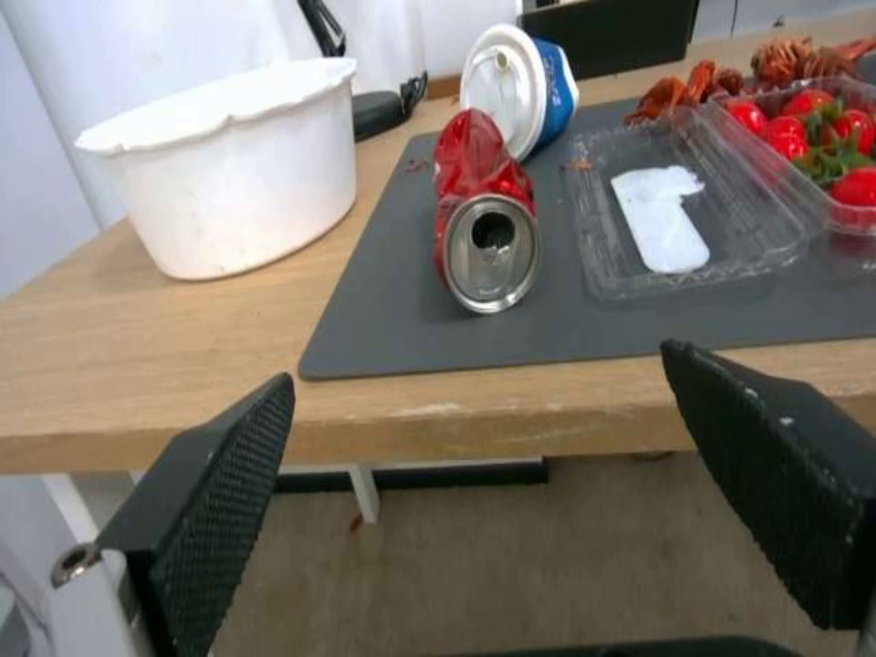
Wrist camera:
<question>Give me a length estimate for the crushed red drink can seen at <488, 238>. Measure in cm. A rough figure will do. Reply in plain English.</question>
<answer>The object referred to as the crushed red drink can seen at <488, 238> is roughly 13 cm long.</answer>
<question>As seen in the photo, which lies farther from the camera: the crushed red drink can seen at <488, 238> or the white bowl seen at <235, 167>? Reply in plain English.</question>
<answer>Of the crushed red drink can seen at <488, 238> and the white bowl seen at <235, 167>, the one farther from the camera is the white bowl.</answer>
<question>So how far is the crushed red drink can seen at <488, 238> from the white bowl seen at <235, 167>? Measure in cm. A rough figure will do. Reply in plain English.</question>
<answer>As the crow flies, the crushed red drink can seen at <488, 238> to the white bowl seen at <235, 167> is 20 cm.</answer>
